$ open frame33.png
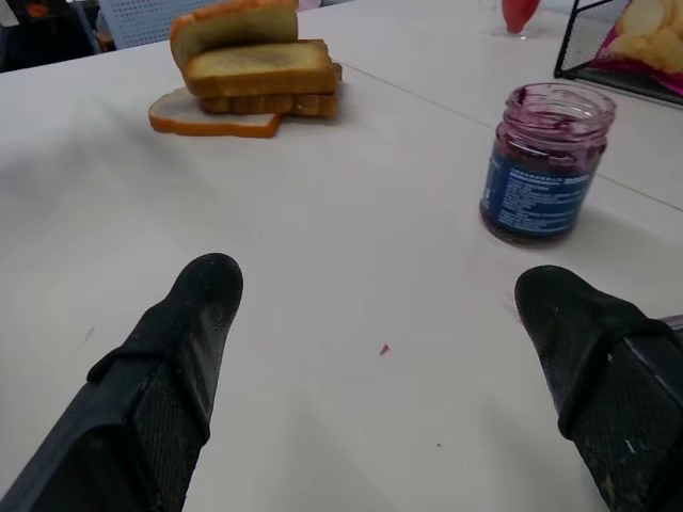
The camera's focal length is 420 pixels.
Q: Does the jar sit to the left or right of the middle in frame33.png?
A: Right.
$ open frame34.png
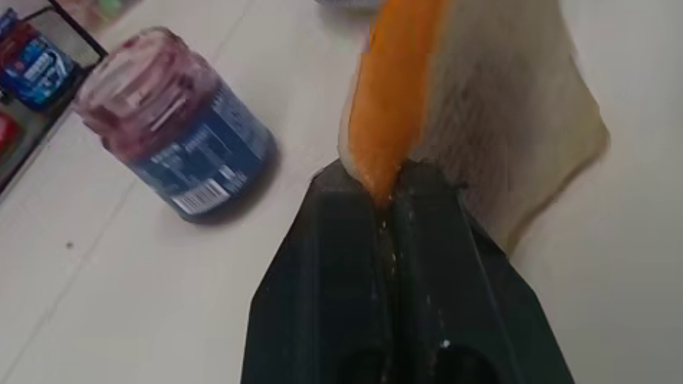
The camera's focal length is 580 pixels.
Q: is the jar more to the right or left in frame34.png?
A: Left.
